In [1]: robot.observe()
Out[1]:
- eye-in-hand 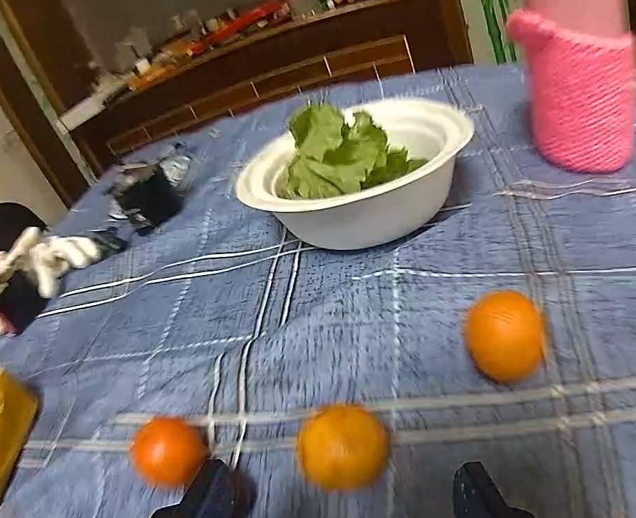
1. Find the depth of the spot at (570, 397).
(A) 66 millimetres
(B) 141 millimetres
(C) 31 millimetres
B
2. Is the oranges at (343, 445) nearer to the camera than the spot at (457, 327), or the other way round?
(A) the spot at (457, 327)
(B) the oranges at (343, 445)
B
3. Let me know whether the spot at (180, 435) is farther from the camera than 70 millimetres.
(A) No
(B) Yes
B
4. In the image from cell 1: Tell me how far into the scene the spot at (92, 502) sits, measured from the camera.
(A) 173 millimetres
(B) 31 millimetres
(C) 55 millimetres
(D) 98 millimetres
A
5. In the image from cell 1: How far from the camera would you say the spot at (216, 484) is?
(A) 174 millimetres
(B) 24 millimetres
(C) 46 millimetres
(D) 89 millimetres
D
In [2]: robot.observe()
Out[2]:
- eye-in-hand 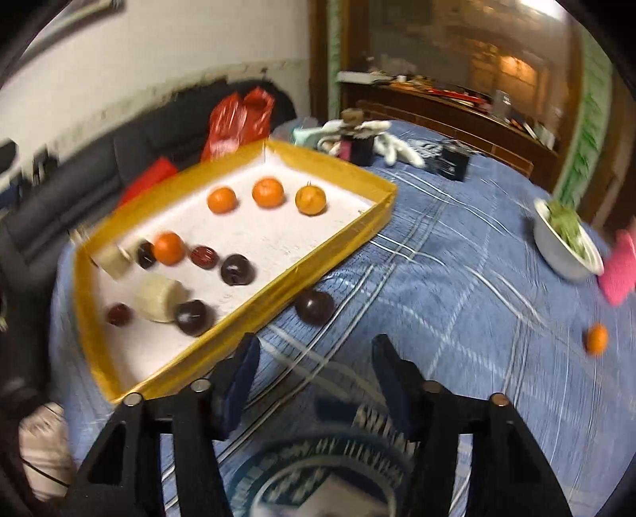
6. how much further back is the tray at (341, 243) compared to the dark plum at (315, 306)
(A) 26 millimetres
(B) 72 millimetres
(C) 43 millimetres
A
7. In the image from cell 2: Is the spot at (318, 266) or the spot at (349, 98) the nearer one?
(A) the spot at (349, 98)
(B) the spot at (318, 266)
B
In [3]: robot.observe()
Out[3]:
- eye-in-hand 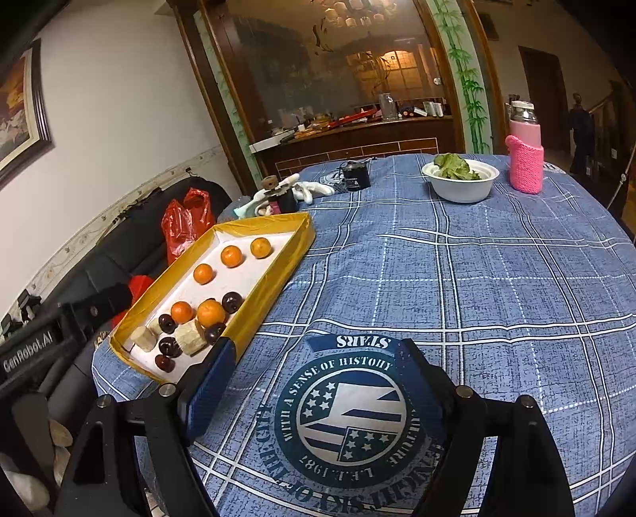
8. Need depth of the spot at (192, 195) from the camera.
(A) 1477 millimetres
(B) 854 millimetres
B
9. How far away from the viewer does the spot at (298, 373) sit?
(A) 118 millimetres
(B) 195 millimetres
B
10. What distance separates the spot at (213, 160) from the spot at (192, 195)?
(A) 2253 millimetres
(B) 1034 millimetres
B
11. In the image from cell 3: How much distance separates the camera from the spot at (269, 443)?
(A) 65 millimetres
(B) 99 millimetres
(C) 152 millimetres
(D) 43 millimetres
C
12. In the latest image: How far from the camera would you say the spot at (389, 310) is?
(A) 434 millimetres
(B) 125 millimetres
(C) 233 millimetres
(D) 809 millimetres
C
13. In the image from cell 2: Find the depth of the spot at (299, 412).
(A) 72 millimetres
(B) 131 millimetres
B
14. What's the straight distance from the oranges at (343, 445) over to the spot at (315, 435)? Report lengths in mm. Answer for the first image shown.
11 millimetres.
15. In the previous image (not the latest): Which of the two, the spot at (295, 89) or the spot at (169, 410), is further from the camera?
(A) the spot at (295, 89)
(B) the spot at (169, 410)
A
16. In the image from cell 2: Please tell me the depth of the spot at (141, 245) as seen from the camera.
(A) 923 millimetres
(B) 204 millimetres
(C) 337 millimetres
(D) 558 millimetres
B
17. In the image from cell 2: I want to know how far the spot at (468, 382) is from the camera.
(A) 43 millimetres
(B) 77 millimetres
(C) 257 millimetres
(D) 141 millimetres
D
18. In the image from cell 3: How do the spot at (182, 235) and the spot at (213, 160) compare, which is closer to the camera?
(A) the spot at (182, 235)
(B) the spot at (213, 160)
A
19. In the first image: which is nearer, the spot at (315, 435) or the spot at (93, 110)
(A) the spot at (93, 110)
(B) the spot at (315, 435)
B
